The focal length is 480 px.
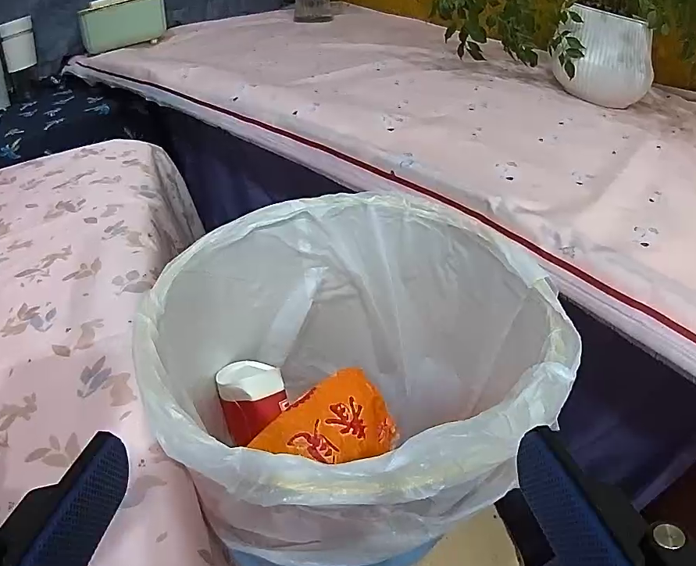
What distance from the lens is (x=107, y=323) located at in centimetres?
27.3

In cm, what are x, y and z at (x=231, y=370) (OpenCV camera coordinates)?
(-9.0, 6.7, 36.4)

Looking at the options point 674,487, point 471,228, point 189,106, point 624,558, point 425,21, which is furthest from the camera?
point 425,21

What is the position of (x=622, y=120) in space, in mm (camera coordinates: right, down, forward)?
(360, -215, 537)

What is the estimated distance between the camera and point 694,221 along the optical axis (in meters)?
0.34

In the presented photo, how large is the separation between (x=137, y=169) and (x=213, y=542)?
0.39 meters

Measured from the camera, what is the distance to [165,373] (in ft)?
0.76

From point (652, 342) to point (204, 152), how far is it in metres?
0.81

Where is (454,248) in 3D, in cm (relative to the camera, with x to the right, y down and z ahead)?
(8.0, -2.6, 35.8)

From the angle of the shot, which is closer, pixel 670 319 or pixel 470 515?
pixel 470 515

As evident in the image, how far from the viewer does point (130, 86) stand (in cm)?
68.6

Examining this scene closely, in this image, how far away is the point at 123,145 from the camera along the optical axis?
533mm

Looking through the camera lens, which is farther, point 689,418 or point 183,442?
point 689,418

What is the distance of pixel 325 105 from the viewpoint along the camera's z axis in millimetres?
463

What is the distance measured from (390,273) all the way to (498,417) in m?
0.21

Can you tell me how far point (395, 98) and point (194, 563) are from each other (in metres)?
0.50

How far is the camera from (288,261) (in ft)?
1.24

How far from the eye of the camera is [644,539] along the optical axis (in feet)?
0.21

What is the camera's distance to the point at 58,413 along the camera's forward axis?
222 mm

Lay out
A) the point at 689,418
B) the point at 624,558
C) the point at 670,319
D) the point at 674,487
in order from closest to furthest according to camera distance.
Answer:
the point at 624,558, the point at 670,319, the point at 689,418, the point at 674,487

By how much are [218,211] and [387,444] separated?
2.167 feet

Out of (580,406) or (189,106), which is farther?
(189,106)

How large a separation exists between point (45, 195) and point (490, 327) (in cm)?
43.7
